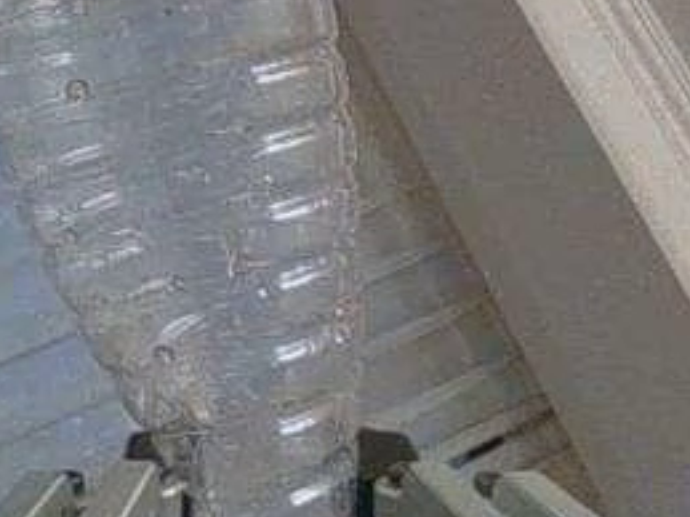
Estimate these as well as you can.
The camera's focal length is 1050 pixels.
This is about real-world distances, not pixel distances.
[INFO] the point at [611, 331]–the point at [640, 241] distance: 29 centimetres.
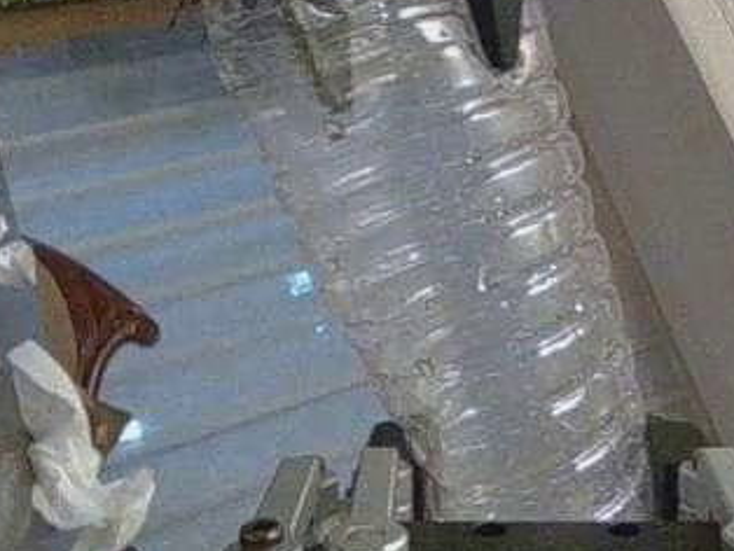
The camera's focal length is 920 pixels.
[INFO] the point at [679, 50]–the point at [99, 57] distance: 178 centimetres.
